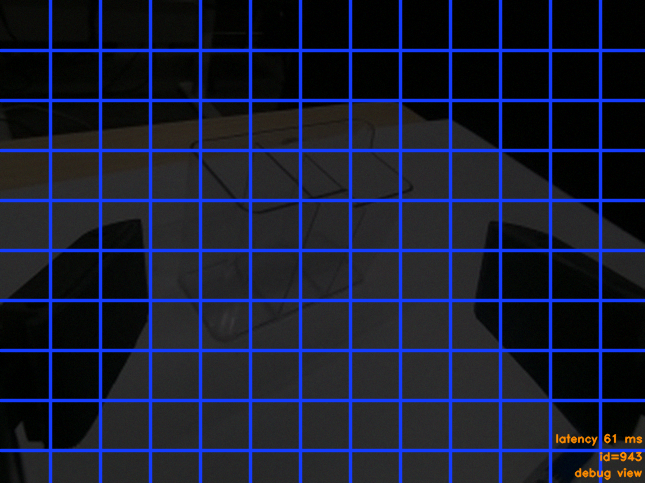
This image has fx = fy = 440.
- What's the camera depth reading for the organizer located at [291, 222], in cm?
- Estimated at 21.0 cm.
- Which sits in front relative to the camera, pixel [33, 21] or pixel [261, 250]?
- The closer one is pixel [261, 250].
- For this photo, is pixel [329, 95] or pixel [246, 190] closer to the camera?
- Pixel [246, 190], it seems.
